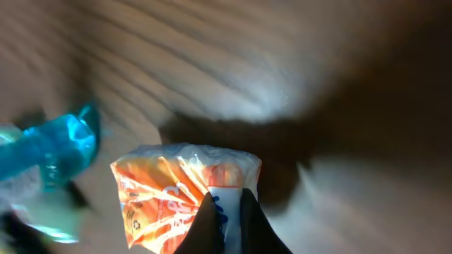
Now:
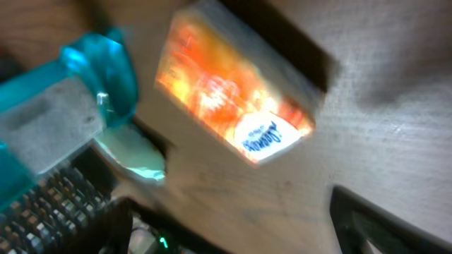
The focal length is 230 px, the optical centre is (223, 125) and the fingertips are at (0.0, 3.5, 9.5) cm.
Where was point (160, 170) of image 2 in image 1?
[73, 235]
